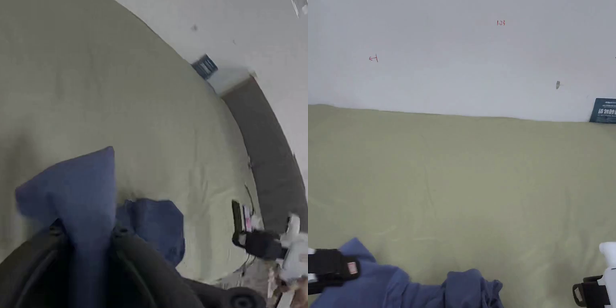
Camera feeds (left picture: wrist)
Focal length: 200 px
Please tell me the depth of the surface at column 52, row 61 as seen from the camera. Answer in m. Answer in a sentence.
From where the picture was taken, the surface at column 52, row 61 is about 0.333 m away.
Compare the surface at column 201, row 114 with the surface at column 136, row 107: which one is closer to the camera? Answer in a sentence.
For the surface at column 201, row 114 versus the surface at column 136, row 107, closer to the camera is the surface at column 136, row 107.
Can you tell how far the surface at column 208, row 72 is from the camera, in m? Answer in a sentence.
The distance from the camera to the surface at column 208, row 72 comes out to 1.430 m.
